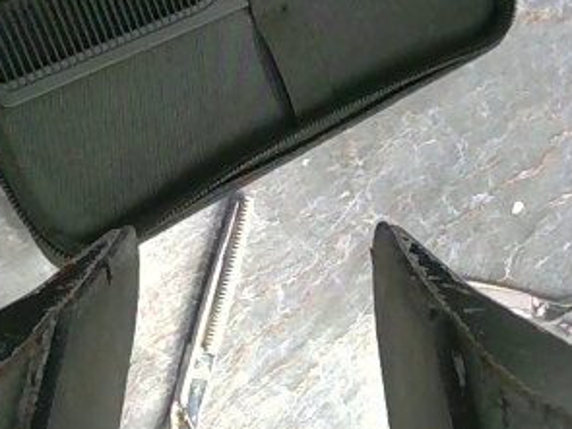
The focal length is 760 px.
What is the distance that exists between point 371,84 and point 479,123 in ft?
0.279

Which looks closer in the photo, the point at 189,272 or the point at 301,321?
the point at 189,272

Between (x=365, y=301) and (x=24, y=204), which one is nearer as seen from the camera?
(x=24, y=204)

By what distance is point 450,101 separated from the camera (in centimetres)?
34.5

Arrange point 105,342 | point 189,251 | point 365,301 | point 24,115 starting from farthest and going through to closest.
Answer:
1. point 365,301
2. point 189,251
3. point 24,115
4. point 105,342

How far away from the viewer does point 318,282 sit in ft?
1.083

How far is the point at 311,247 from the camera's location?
322 millimetres

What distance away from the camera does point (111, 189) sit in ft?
0.840

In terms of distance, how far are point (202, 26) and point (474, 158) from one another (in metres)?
0.163

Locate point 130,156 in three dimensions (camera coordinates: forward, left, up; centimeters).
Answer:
(25.7, 5.3, 2.0)

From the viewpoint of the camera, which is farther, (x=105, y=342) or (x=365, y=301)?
(x=365, y=301)

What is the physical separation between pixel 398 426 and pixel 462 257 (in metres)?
0.260

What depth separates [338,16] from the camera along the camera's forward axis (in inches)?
11.14

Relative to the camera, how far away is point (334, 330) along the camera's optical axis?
343 millimetres

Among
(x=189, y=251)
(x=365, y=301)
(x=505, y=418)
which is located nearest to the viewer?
(x=505, y=418)

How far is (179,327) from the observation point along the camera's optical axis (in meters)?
0.298

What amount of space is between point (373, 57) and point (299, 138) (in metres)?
0.046

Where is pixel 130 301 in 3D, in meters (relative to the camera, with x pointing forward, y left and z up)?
(0.139, 0.028, -0.016)

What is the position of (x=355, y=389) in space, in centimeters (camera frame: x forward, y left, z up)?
(35.9, -3.2, -8.0)

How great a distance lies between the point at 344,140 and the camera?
31.8 centimetres

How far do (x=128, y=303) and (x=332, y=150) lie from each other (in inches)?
7.41

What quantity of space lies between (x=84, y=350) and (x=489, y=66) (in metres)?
0.291

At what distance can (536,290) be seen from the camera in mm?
416
